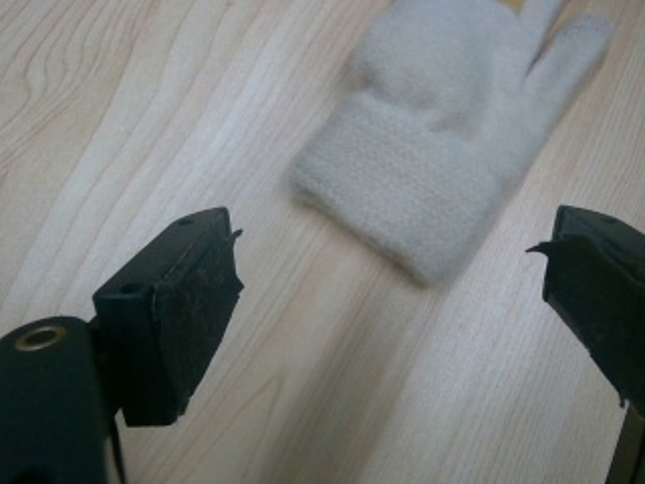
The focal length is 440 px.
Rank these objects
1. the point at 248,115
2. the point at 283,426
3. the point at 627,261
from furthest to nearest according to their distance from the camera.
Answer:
the point at 248,115
the point at 283,426
the point at 627,261

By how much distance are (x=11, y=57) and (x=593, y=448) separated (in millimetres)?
285

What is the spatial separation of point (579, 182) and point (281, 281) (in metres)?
0.14

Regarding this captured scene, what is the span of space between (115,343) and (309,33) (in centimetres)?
17.8

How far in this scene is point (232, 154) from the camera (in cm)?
18.6

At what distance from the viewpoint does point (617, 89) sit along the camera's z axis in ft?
0.66

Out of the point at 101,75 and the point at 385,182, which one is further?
the point at 101,75

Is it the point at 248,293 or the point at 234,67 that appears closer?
the point at 248,293

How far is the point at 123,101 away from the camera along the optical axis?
0.631 ft

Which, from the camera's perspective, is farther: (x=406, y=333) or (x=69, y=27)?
(x=69, y=27)

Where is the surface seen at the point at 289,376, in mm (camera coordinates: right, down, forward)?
(-12, 49, 160)

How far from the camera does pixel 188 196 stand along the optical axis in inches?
7.06

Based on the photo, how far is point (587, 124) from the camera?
0.20 m

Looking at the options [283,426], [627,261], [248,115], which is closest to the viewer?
[627,261]

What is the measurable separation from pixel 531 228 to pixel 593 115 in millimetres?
70

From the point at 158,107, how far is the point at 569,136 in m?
0.18

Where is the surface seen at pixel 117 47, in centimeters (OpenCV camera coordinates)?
(-9.0, -8.6, 20.1)

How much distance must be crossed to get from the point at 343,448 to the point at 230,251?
0.300 ft

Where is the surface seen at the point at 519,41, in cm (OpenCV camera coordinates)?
(9.3, -9.5, 19.9)

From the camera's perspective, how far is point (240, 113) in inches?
7.54

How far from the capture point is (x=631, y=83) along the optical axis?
20.2 cm

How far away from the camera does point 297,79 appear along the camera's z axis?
0.20 metres

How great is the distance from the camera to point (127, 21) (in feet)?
0.67
